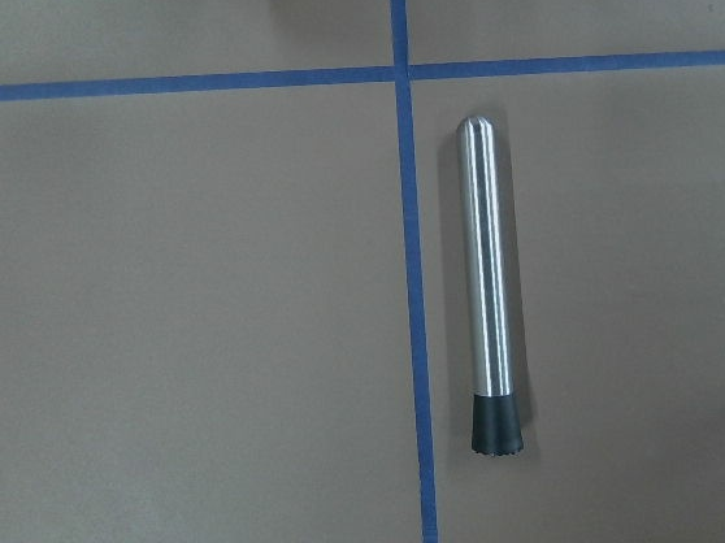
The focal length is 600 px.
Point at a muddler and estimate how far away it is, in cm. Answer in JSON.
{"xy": [491, 296], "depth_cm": 37.6}
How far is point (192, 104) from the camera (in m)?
0.381
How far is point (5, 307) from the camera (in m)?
0.375
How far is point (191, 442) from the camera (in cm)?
38.1
